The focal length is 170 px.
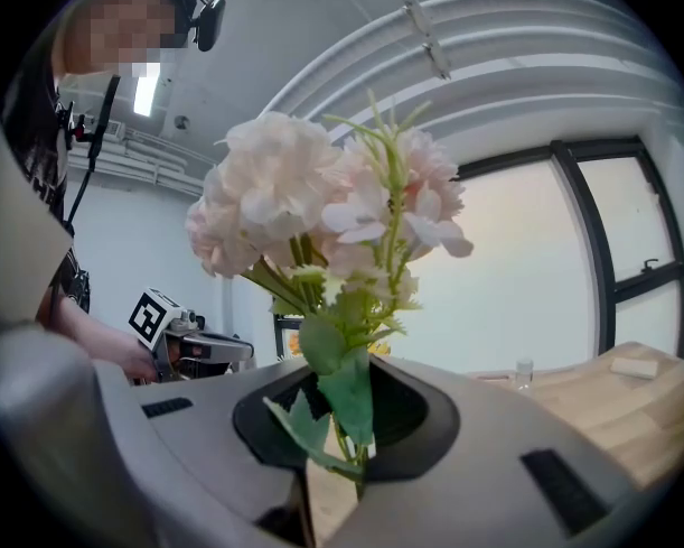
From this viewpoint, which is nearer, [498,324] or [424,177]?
[424,177]

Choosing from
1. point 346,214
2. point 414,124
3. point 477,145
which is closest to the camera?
point 346,214

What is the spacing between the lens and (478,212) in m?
0.81

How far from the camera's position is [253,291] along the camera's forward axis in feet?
5.74

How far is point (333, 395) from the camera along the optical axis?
7.7 cm

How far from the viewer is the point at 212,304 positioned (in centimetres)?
216.4

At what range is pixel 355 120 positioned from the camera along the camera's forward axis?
2.550ft

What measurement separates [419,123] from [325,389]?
1191mm

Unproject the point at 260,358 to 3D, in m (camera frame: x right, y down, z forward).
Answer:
(-0.901, 0.922, 1.650)

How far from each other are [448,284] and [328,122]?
115.8 cm

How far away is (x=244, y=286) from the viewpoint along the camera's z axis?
6.085ft

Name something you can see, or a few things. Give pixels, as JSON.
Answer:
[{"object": "blooms", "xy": [321, 202]}, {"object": "green stems", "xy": [355, 437]}]

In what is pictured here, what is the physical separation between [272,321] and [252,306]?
0.30 meters

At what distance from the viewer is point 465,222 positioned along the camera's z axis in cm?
85.9

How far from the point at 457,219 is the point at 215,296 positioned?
2.78m

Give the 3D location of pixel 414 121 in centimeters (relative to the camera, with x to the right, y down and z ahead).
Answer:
(41.0, -86.9, 72.0)

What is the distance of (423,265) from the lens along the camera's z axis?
101.0 centimetres
